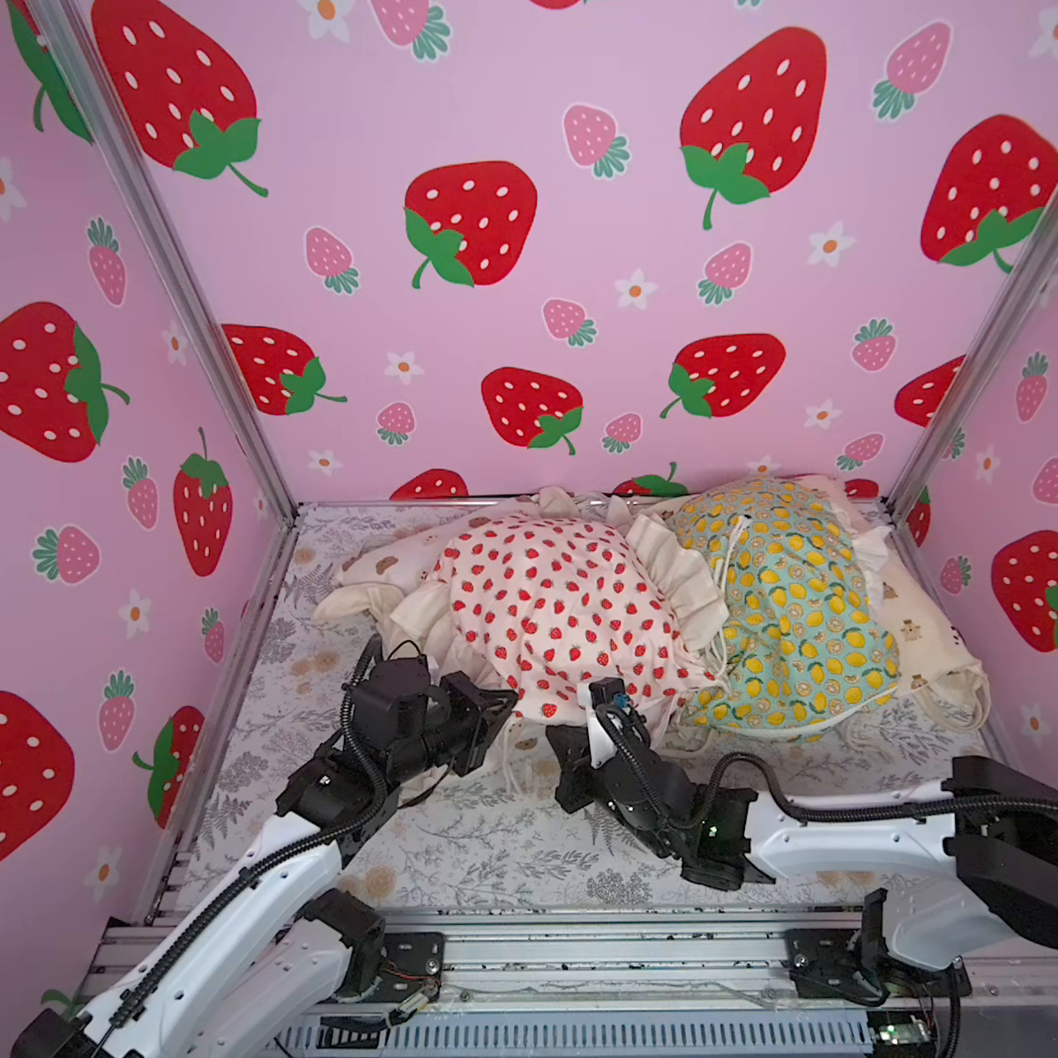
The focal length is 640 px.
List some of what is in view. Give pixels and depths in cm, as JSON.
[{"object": "cream animal print pillow", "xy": [937, 665], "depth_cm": 93.3}]
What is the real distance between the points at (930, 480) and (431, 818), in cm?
104.4
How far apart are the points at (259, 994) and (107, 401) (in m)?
0.683
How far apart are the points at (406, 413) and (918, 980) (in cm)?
105.4
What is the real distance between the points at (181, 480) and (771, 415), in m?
0.952
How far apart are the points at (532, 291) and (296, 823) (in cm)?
78.5
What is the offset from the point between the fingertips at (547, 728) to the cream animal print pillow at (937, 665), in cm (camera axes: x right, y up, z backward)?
56.2, 5.4, -15.3
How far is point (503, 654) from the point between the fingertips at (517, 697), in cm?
5.8
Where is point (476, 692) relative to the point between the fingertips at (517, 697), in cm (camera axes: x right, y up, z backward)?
-4.5, 1.3, 3.7
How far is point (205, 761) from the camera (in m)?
0.969
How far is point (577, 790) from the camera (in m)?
0.687
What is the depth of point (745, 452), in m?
1.212
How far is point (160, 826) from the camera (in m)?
0.892
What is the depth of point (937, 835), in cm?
46.1
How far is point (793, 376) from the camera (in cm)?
107.6
